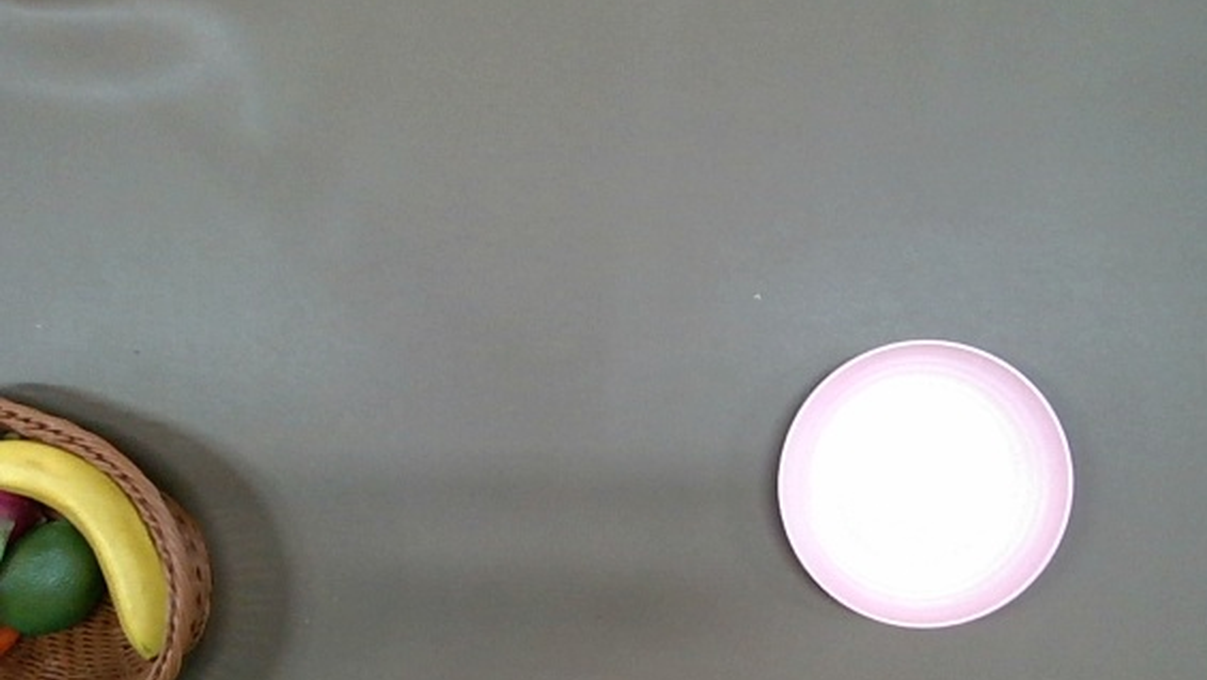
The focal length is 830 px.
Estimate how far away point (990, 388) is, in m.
0.567
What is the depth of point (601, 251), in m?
0.598
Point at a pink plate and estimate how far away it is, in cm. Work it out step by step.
Location: (923, 465)
Endpoints: (778, 484), (1071, 484)
Span in the image = 1071 − 778 = 293 px
True span ≈ 19.9 cm
Depth = focal length × true span ÷ span in the image = 830 × 19.9 ÷ 293 = 56.4 cm
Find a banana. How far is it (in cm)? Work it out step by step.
Location: (39, 473)
Endpoints: (19, 439), (167, 616)
Span in the image = √((167 − 19)² + (616 − 439)²) = 231 px
True span ≈ 15.8 cm
Depth = focal length × true span ÷ span in the image = 830 × 15.8 ÷ 231 = 56.8 cm
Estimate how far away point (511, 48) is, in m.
0.593
